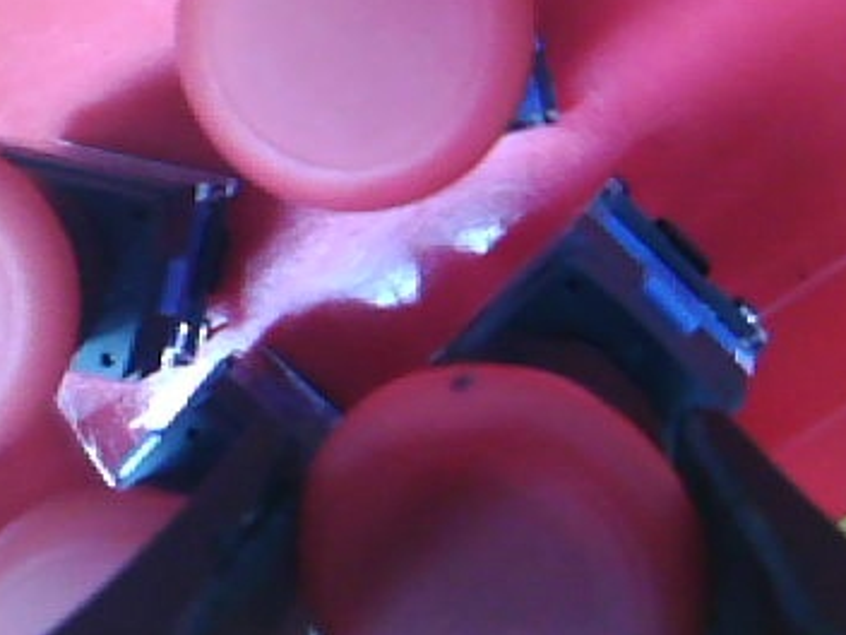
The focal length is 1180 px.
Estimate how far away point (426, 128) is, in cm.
12.3
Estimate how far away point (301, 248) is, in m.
0.201
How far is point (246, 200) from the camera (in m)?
0.201
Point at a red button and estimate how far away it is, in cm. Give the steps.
Pixel: (501, 539)
Edges: (304, 564), (702, 564)
Apparent span = 702 − 304 = 398 px
True span ≈ 3.3 cm
Distance from the camera = focal length × true span / apparent span = 1180 × 3.3 / 398 = 9.8 cm
